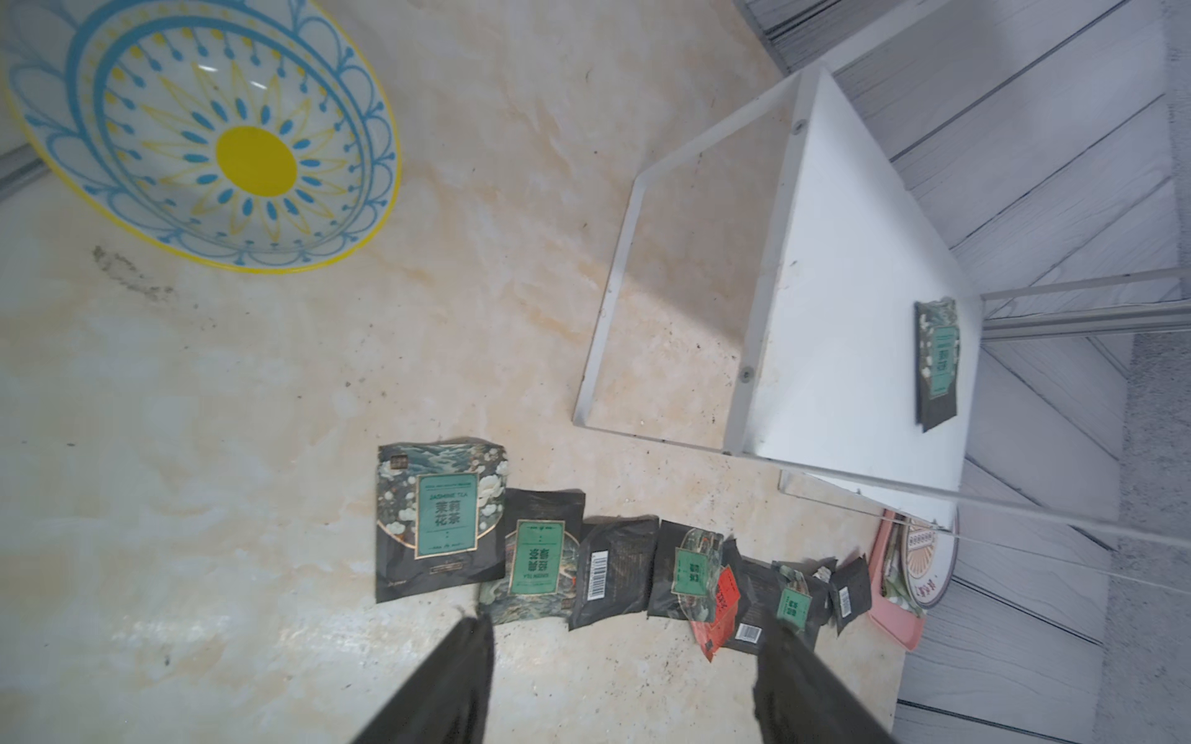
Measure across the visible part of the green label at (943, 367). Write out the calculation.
Actual size ≈ 4.7 cm
Opposite edges: (941, 395), (946, 327)
Size in pixels = √((946 - 941)² + (395 - 327)²) = 68 px
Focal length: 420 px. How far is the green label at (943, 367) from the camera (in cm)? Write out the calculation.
Depth = focal length · actual size / size in pixels = 420 · 4.7 / 68 = 29.0 cm
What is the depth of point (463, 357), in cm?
27.8
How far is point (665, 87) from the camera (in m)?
0.365
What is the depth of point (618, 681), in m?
0.359
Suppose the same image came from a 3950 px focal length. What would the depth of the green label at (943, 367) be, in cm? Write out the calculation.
Depth = focal length · actual size / size in pixels = 3950 · 4.7 / 68 = 273.0 cm
